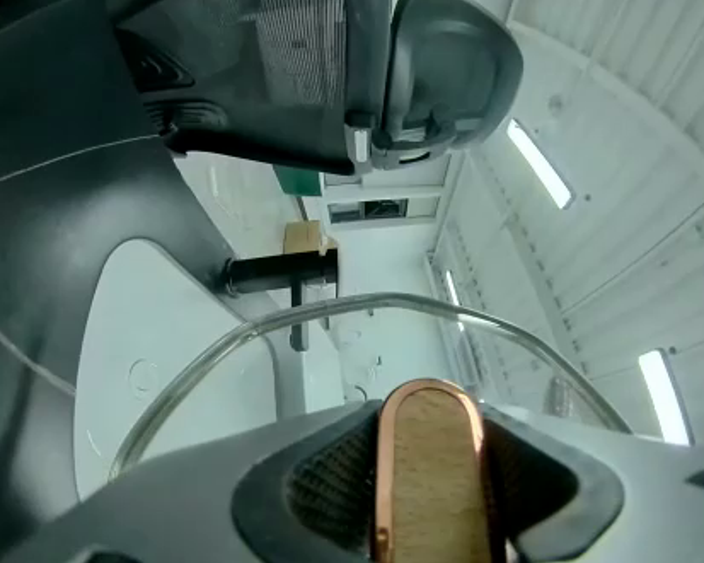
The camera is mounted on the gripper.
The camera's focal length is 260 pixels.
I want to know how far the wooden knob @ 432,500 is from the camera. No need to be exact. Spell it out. Seven centimetres.
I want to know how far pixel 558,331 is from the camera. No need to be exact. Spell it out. One hundred ninety-seven centimetres.
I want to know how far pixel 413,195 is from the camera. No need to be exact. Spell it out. Four hundred thirty-three centimetres.
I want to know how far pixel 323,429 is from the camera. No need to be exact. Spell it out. Eight centimetres.
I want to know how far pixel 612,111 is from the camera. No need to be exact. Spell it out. One hundred five centimetres.
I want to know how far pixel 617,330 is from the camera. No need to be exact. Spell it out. One hundred thirty-two centimetres.
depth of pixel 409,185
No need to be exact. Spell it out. Four hundred thirty-seven centimetres.
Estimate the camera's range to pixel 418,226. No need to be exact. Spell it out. Four hundred eighty-five centimetres.
